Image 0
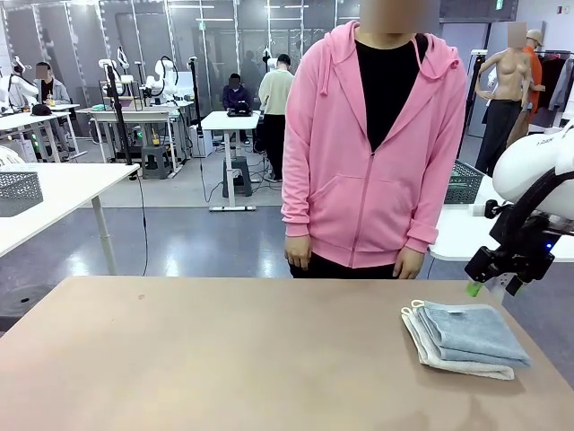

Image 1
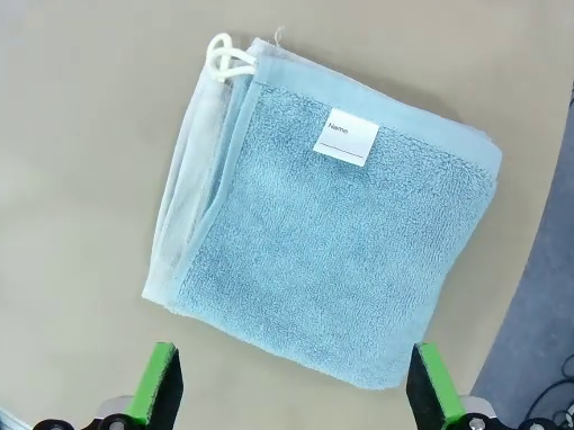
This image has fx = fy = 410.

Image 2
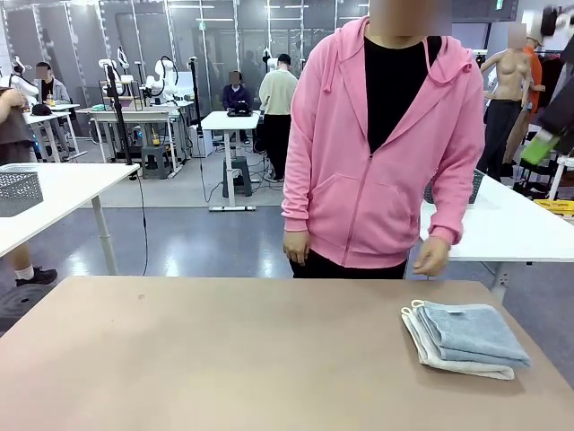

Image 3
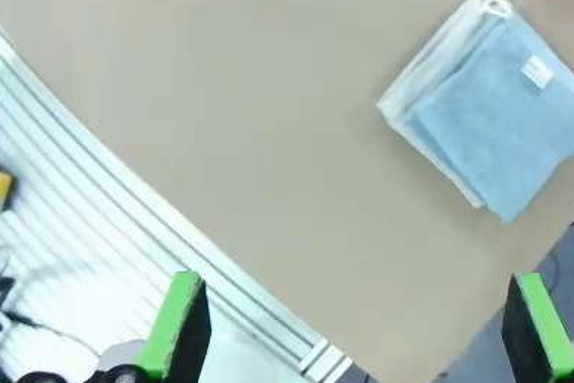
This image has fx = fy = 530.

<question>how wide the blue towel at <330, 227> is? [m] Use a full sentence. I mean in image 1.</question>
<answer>Measured across, the blue towel at <330, 227> comes to 0.206 m.</answer>
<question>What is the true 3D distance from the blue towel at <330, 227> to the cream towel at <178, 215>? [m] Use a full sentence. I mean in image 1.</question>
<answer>The distance from the blue towel at <330, 227> to the cream towel at <178, 215> is 0.100 m.</answer>
